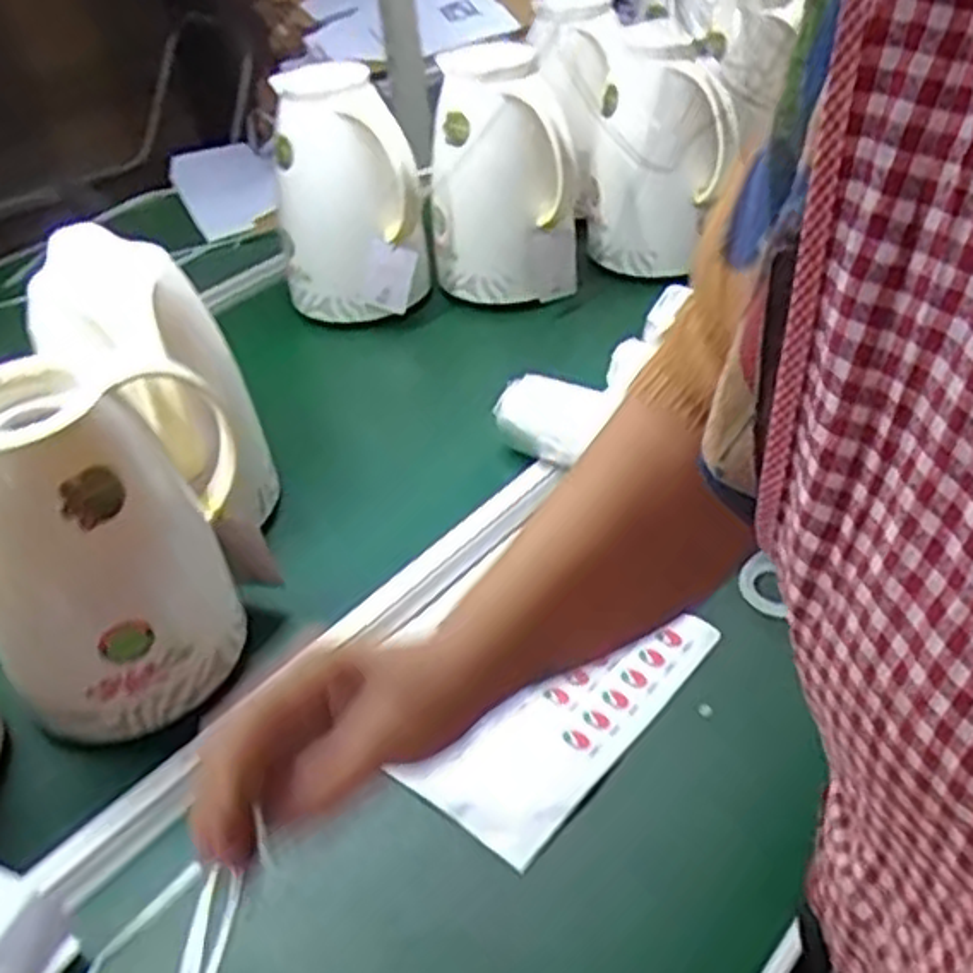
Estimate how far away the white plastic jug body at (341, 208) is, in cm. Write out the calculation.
Edges: (336, 61), (362, 323)
Real span ~ 28.8 cm
Apparent span = sqrt((362 - 336)**2 + (323 - 61)**2) = 263 px
Focal length ~ 960 px
Distance from the camera = focal length * real span / apparent span = 960 * 28.8 / 263 = 105.1 cm
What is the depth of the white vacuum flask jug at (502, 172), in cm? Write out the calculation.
Edges: (499, 40), (504, 306)
Real span ~ 29.0 cm
Apparent span = sqrt((504 - 499)**2 + (306 - 40)**2) = 266 px
Distance from the camera = focal length * real span / apparent span = 960 * 29.0 / 266 = 104.7 cm
